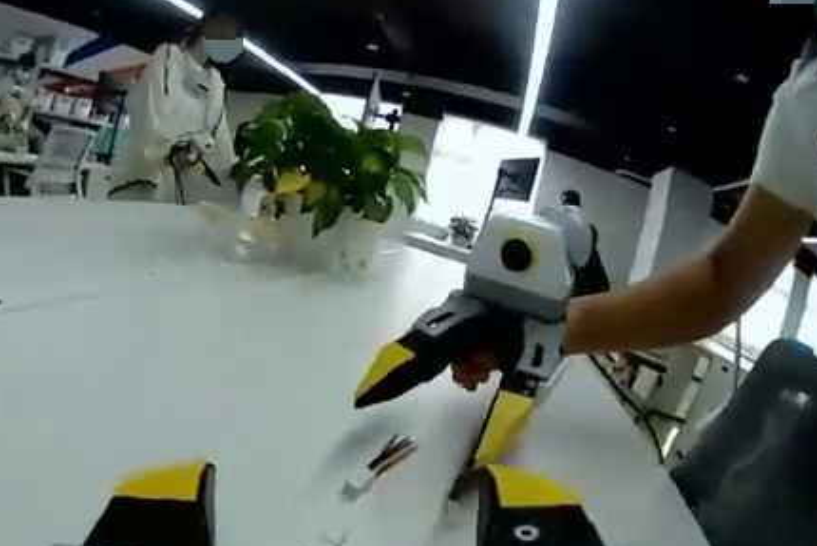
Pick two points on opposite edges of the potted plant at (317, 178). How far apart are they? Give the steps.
Real span ~ 21.8 cm
Edges: (283, 216), (364, 128)
Span in the image = sqrt((364 - 283)**2 + (216 - 128)**2) = 120 px
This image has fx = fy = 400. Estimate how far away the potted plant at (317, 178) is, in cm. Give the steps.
Distance = focal length * real span / span in the image = 400 * 21.8 / 120 = 72.7 cm
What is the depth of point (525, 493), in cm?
8.6
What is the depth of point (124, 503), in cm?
7.2
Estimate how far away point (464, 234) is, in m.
4.260
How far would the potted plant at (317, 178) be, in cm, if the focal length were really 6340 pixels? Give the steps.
Distance = focal length * real span / span in the image = 6340 * 21.8 / 120 = 1151.8 cm
